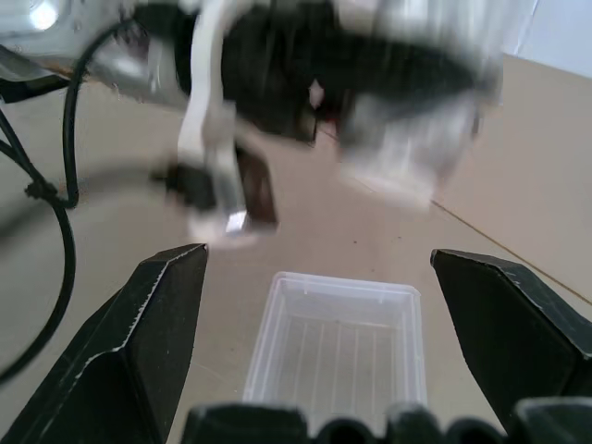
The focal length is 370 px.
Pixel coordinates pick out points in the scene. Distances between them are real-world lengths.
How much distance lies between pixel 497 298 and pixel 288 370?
0.213 metres

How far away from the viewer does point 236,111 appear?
0.155 metres

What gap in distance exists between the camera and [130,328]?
6.1 cm

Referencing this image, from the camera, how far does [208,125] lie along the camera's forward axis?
5.48 inches

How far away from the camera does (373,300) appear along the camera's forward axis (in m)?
0.266

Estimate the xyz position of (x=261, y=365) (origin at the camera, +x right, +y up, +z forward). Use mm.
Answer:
(-21, -98, 250)

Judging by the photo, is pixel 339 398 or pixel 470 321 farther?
pixel 339 398

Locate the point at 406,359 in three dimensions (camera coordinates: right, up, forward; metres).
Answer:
(0.076, -0.091, 0.243)

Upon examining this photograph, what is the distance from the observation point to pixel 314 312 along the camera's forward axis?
28.5 centimetres

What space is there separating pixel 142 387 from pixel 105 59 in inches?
7.11

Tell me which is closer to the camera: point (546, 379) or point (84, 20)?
point (546, 379)

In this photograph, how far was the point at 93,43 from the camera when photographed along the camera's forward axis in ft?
0.597

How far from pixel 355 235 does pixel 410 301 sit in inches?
4.20

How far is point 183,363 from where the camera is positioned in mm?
80

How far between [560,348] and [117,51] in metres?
0.209

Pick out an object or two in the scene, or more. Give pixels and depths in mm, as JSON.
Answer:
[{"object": "translucent box", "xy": [342, 347], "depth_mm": 273}]

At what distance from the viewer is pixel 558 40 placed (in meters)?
0.583

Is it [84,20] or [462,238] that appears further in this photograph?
[462,238]
